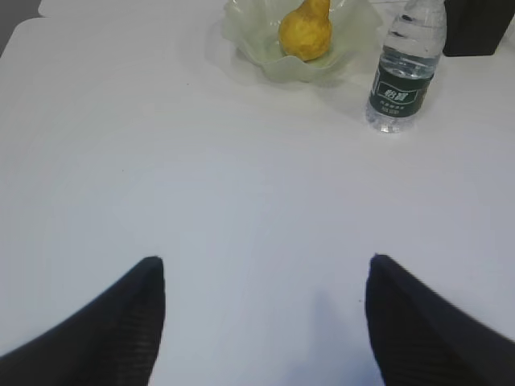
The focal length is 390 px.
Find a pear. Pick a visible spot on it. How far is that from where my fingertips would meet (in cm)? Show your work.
Where the fingertips would meet: pixel (265, 284), depth ≈ 12.0 cm
Pear: pixel (306, 30), depth ≈ 51.5 cm
Forward = object depth − fingertip depth = 51.5 − 12.0 = 39.5 cm
Right of the fingertips ≈ 6.1 cm
Down from the fingertips ≈ -22.5 cm
Total distance = √(forward² + right² + down²) = √(39.5² + 6.1² + (-22.5)²) = 45.9 cm
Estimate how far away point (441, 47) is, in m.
0.40
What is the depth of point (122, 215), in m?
0.40
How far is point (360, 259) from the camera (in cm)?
36.9
